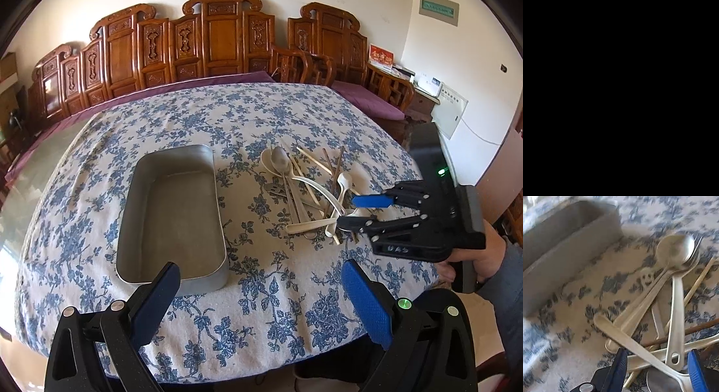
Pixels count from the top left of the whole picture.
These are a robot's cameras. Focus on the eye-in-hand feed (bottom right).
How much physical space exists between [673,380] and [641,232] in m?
0.233

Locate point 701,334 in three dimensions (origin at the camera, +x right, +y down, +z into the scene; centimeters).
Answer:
(7.8, 3.9, 15.9)

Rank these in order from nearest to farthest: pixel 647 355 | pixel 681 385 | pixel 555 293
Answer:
pixel 681 385, pixel 647 355, pixel 555 293

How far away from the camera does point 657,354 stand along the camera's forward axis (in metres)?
0.148

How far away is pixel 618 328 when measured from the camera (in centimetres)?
17.6

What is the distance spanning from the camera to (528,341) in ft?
0.634

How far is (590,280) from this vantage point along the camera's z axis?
0.235 meters

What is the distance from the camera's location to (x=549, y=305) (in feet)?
0.728

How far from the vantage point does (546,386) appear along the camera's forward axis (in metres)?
0.155

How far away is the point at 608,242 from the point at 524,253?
152 mm

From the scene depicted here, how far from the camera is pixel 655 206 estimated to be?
354mm

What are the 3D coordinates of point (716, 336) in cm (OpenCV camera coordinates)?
(8.2, 3.7, 13.9)

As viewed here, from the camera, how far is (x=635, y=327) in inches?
7.05

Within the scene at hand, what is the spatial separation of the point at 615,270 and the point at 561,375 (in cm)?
14.4

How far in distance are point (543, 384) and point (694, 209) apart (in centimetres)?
39.2

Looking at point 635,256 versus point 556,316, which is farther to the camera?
point 635,256

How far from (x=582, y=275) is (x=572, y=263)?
0.022 meters

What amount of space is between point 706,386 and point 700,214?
0.340m

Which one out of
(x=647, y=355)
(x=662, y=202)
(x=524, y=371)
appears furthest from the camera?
(x=662, y=202)

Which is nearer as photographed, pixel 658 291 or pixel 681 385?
pixel 681 385

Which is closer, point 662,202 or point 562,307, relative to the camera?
point 562,307

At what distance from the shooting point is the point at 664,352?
146 mm

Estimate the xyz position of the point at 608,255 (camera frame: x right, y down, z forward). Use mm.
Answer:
(-20, -56, 262)
